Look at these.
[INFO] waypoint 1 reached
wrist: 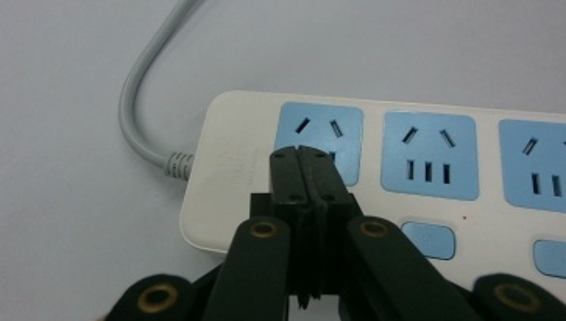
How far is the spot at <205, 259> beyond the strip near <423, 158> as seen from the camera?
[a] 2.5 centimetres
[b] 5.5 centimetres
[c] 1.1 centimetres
a

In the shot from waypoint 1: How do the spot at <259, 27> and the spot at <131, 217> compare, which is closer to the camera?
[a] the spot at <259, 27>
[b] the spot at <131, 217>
b

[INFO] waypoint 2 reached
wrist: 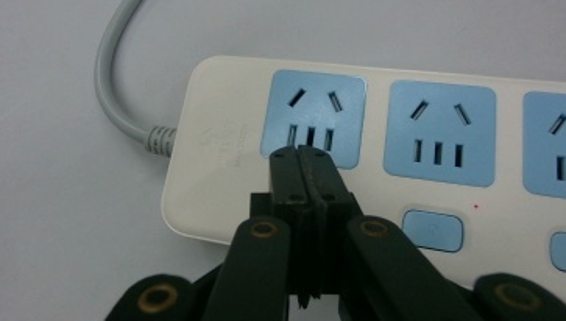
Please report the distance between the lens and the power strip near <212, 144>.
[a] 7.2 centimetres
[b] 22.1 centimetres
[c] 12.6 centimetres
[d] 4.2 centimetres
c

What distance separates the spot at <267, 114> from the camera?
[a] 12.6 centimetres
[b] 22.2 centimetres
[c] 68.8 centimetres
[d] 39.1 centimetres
a

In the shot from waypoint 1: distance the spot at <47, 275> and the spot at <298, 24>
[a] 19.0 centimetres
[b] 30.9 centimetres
a

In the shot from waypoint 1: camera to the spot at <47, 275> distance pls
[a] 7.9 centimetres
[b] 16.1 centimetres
b

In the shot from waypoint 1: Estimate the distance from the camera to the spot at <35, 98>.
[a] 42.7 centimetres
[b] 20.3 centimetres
b

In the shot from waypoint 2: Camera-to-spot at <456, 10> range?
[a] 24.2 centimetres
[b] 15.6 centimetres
b

